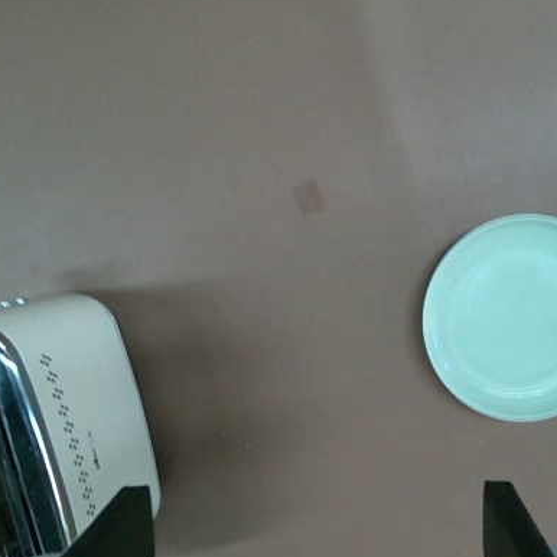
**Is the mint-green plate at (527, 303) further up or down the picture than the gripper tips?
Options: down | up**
up

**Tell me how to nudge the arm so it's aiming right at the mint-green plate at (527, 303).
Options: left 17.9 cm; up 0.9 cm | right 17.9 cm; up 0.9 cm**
right 17.9 cm; up 0.9 cm

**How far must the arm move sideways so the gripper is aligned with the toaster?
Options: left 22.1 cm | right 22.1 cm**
left 22.1 cm

